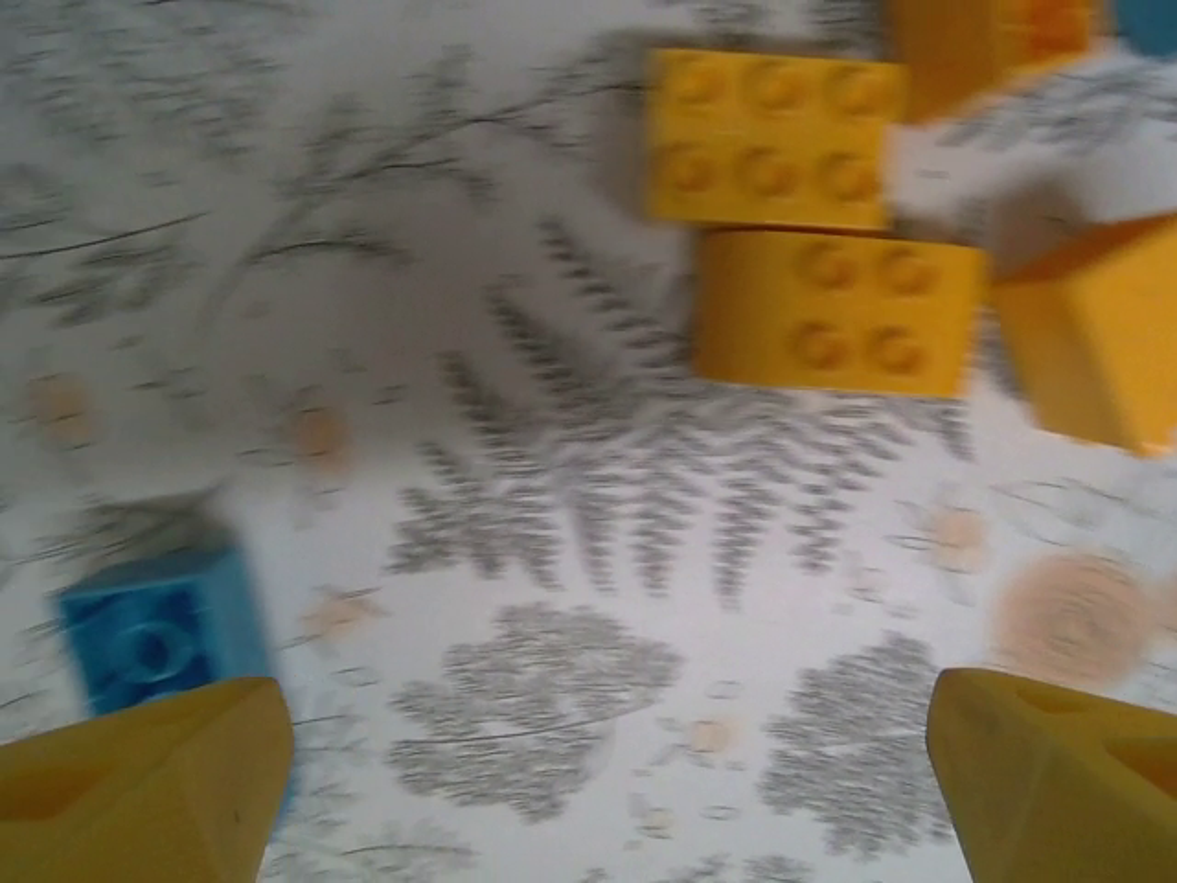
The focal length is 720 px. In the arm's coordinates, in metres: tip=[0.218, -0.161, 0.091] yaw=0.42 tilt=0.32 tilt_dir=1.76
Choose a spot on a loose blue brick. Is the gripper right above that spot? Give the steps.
Loose blue brick: at (157, 635)
Spot straight below the gripper: (581, 542)
Offset right in the image: about -0.090 m
Offset up in the image: about -0.011 m
Image right, in the arm's axes = (cos(yaw), sin(yaw)) = (cos(0.42), sin(0.42)) = (0.913, 0.408)
Image up, in the arm's axes = (-sin(yaw), cos(yaw)) = (-0.408, 0.913)
Move = offset right * image right + offset up * image up = -0.090 * (0.913, 0.408) + (-0.011) * (-0.408, 0.913) = (-0.078, -0.047) m
Goal = tip + move = (0.218, -0.161) + (-0.078, -0.047) = (0.140, -0.208) m
Distance to move = sqrt((-0.078)^2 + (-0.047)^2) = 0.091 m
Lined up (within 0.02 m)? 0.091 >= 0.02, so no
